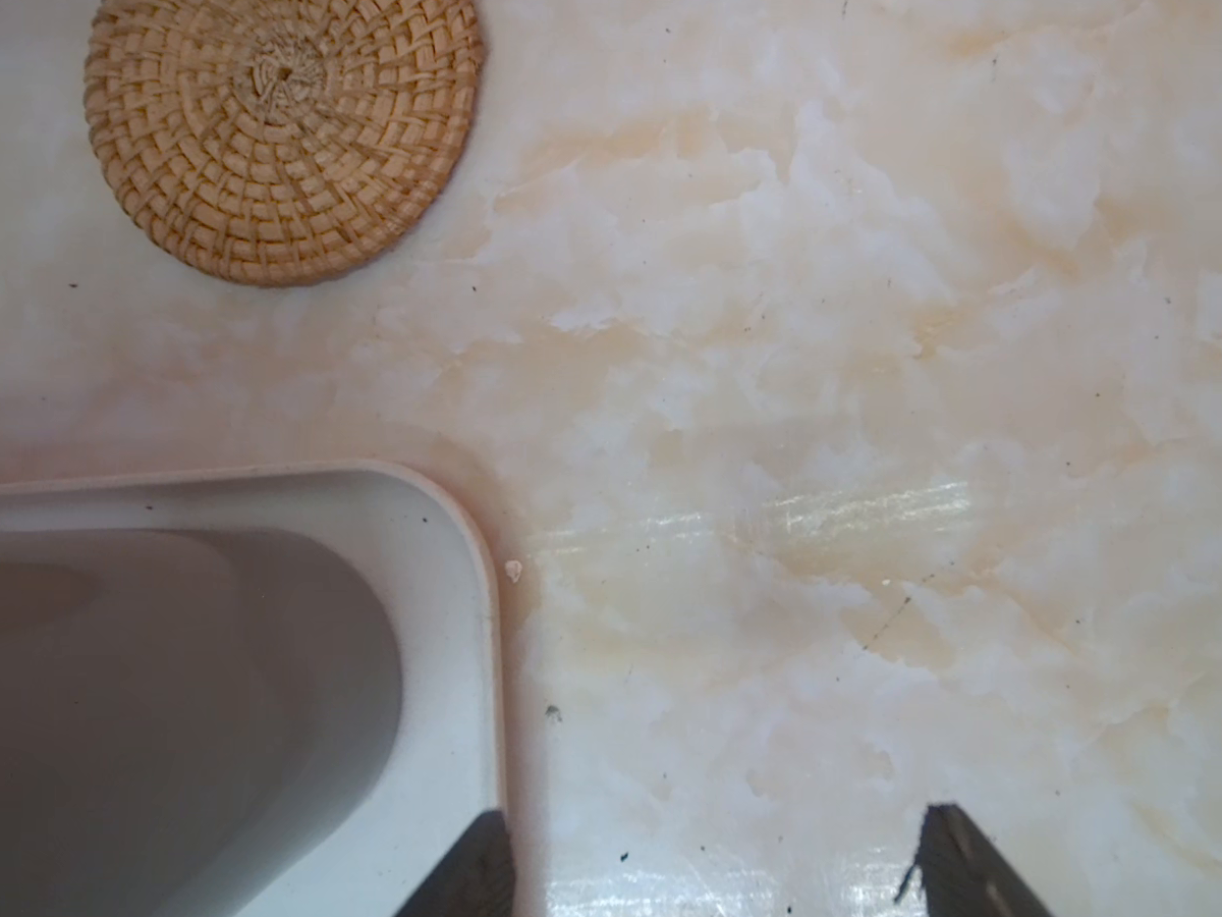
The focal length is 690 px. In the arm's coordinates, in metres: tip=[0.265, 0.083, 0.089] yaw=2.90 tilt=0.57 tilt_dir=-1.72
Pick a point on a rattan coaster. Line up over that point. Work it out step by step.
Rattan coaster: pixel (284, 74)
Spot straight below the gripper: (724, 700)
Error right in the image ≈ -0.119 m
Error up in the image ≈ 0.155 m
Image right, in the arm's axes = (cos(yaw), sin(yaw)) = (cos(2.90), sin(2.90)) = (-0.971, 0.239)
Image up, in the arm's axes = (-sin(yaw), cos(yaw)) = (-0.239, -0.971)
Move = error right · image right + error up · image up = -0.119 · (-0.971, 0.239) + 0.155 · (-0.239, -0.971) = (0.079, -0.179) m
Target = tip + move = (0.265, 0.083) + (0.079, -0.179) = (0.344, -0.096) m
Distance to move = √(0.079² + (-0.179)²) = 0.196 m
Lined up already (within 0.02 m)? 0.196 ≥ 0.02, so no
